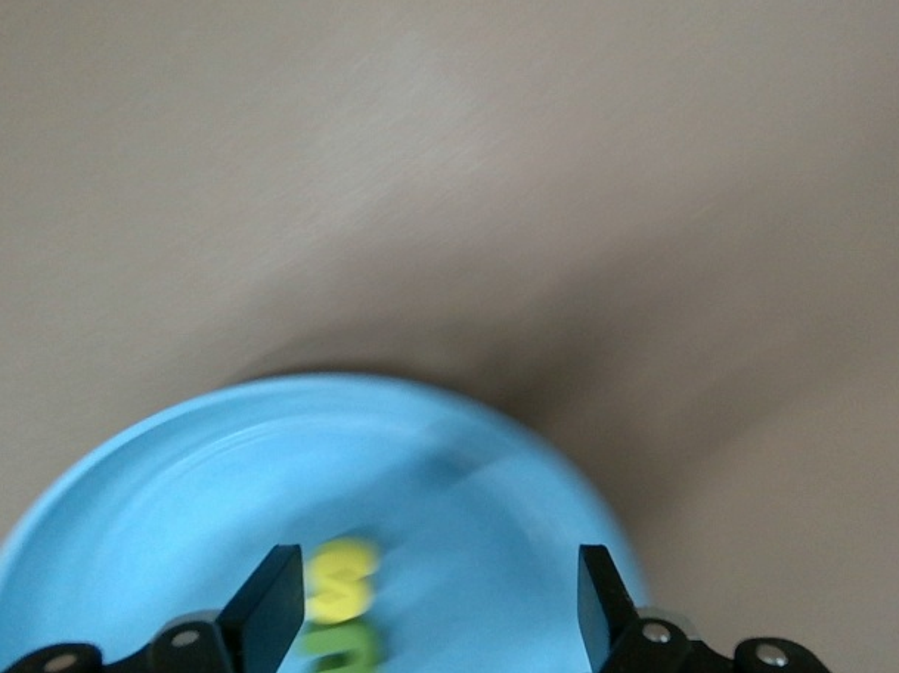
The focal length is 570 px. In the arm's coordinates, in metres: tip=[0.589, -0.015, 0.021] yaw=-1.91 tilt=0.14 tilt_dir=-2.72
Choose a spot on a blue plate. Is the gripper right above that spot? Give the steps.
Blue plate: at (487, 489)
Spot straight below the gripper: (438, 526)
Gap right in the image: about 0.017 m
Gap up in the image: about 0.013 m
Image right, in the arm's axes = (cos(yaw), sin(yaw)) = (cos(-1.91), sin(-1.91)) = (-0.333, -0.943)
Image up, in the arm's axes = (-sin(yaw), cos(yaw)) = (0.943, -0.333)
Move = gap right * image right + gap up * image up = 0.017 * (-0.333, -0.943) + 0.013 * (0.943, -0.333) = (0.007, -0.020) m
Goal = tip + move = (0.589, -0.015) + (0.007, -0.020) = (0.596, -0.035) m
Length of the move = sqrt(0.007^2 + (-0.020)^2) = 0.021 m
Lined up (within 0.02 m)? 0.021 >= 0.02, so no
